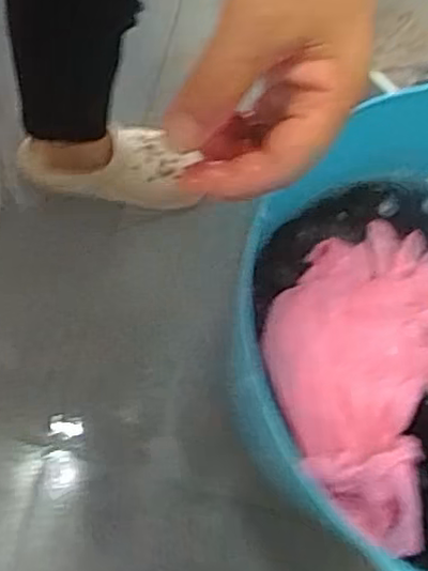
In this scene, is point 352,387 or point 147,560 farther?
point 147,560

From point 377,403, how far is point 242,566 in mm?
309

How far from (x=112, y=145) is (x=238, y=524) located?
1.569ft

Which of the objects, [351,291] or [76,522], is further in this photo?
[76,522]

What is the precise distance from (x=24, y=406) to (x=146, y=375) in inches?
6.38

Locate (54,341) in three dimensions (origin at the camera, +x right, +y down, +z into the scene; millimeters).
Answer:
(-215, 75, 908)

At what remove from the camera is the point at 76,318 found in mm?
918

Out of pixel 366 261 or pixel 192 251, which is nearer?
pixel 366 261

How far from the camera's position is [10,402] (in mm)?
876

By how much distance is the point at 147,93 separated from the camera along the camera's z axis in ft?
3.307

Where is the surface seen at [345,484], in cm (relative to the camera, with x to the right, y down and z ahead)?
(10.6, 16.3, 60.7)

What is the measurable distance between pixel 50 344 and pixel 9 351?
0.056 metres

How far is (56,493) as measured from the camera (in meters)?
0.841

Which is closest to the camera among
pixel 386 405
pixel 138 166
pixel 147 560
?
pixel 386 405

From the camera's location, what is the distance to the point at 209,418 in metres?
0.872

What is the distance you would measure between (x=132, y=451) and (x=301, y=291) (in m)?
0.349

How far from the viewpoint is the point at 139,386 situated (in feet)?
2.931

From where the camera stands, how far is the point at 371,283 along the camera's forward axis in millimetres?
681

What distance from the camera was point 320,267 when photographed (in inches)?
26.03

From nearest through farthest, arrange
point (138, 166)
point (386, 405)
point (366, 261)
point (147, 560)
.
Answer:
point (386, 405)
point (366, 261)
point (147, 560)
point (138, 166)

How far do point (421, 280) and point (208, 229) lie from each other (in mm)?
320

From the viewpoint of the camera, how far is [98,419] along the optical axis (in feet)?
2.880

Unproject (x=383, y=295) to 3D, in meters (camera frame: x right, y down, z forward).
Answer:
(0.156, 0.007, 0.674)
